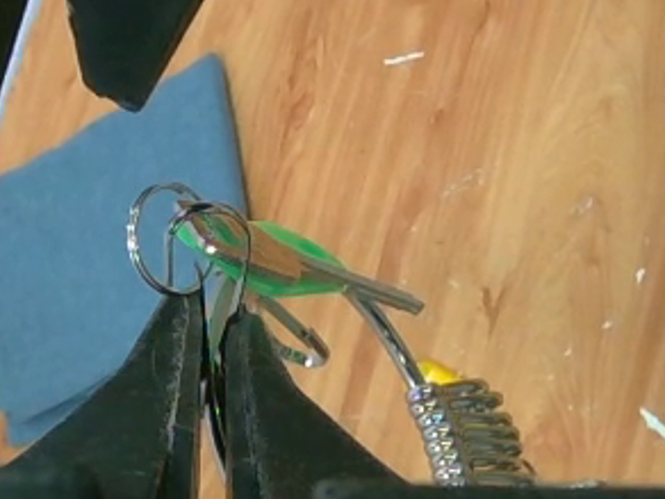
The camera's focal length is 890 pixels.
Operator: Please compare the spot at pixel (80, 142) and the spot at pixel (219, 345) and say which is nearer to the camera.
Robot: the spot at pixel (219, 345)
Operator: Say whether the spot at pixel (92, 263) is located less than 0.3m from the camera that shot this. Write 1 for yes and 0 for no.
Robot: 0
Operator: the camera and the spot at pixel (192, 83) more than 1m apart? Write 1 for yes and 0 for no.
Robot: 0
